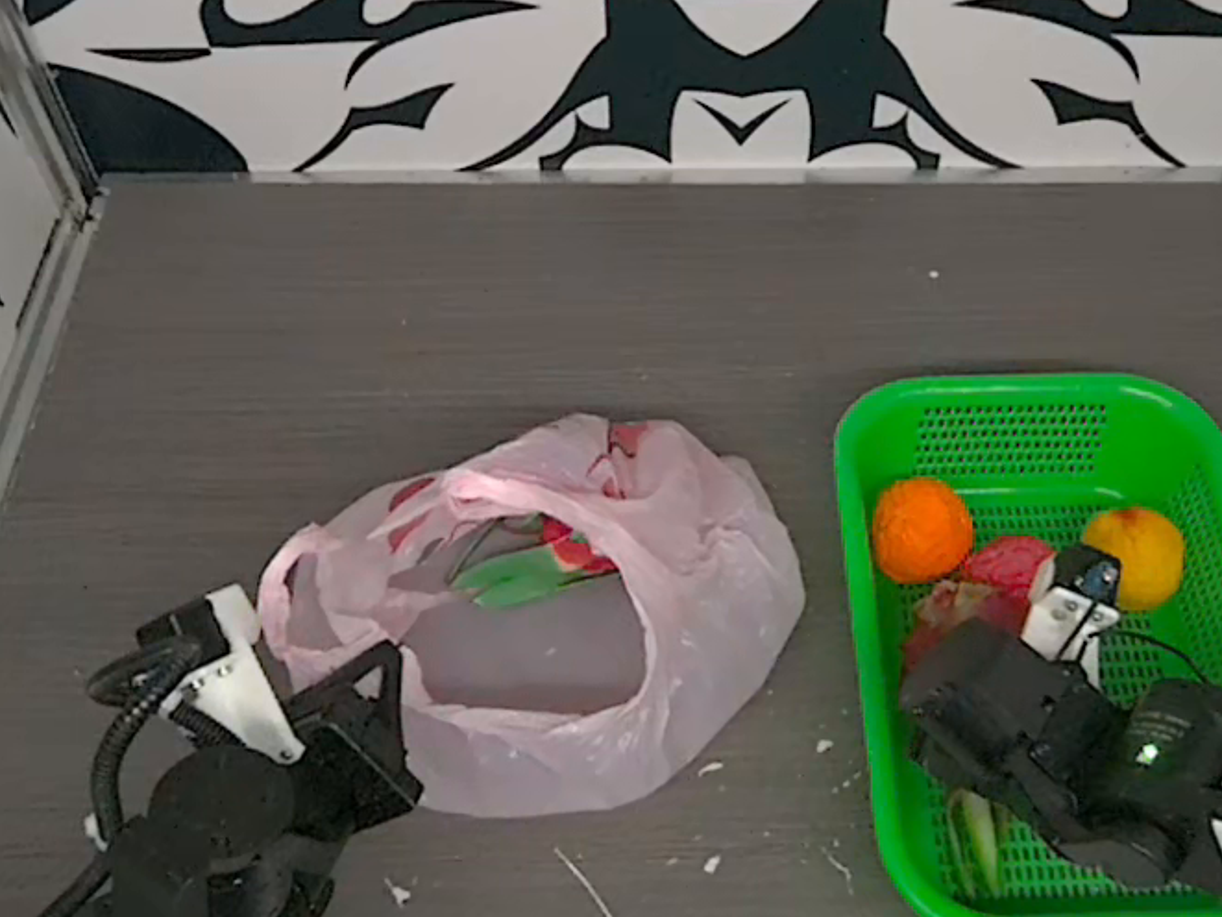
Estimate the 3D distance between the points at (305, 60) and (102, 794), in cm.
77.6
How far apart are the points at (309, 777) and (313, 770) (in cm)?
0.4
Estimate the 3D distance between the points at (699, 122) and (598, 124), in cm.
9.0
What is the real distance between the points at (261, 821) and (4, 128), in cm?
83.7
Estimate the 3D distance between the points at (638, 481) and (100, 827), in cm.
38.6
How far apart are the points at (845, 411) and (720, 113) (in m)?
0.38
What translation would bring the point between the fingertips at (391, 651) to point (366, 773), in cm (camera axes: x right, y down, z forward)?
0.9, 3.5, -10.1
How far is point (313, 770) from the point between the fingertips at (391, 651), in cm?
11.0
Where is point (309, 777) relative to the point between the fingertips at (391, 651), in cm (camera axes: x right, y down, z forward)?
-1.6, 3.5, -10.8
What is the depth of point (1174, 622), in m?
0.96
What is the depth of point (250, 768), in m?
0.59
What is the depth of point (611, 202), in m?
1.26
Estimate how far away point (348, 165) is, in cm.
127.1
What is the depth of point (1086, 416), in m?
1.00
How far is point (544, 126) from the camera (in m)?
1.25
